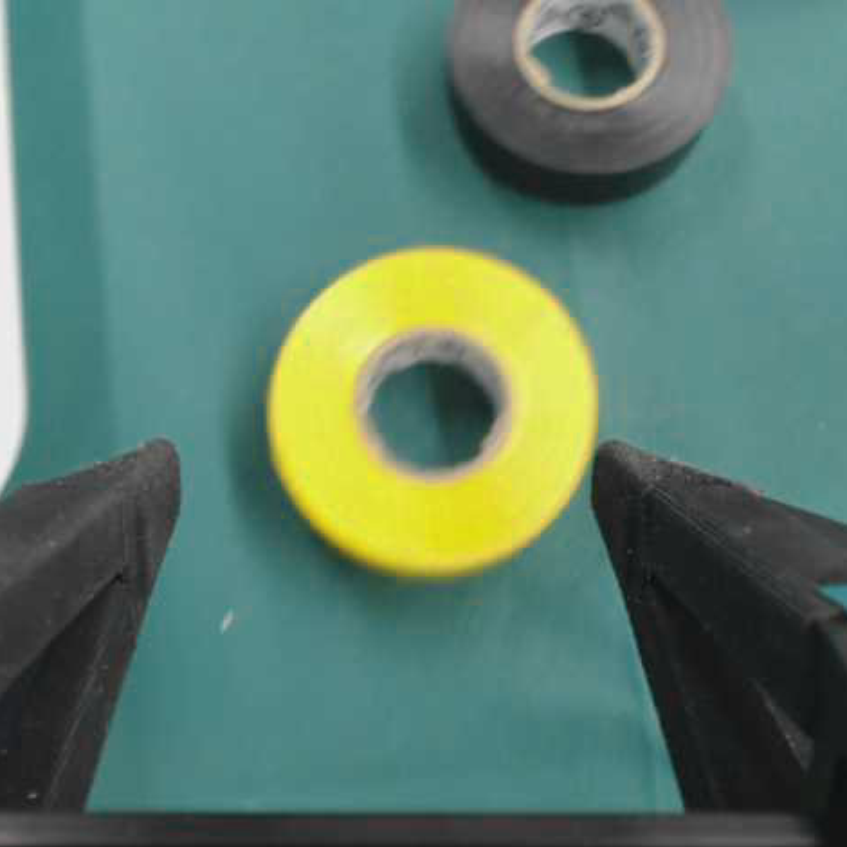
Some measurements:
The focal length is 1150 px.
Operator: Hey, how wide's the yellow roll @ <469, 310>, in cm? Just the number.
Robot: 7.7
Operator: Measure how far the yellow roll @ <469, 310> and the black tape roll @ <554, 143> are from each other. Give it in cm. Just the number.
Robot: 4.8
